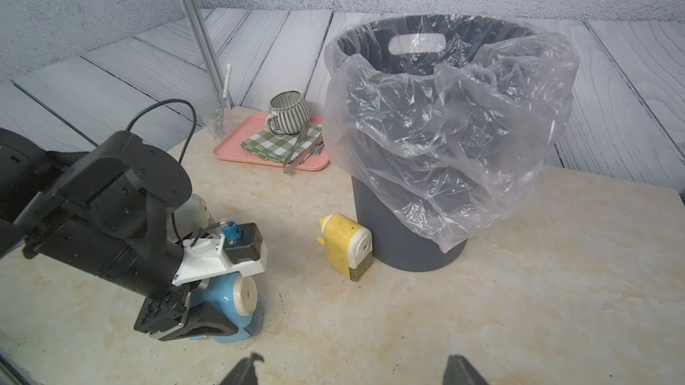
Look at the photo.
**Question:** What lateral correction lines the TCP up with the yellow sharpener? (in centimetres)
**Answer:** Left 1.3 centimeters.

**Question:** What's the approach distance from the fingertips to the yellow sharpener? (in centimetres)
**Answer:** Approx. 26.0 centimeters.

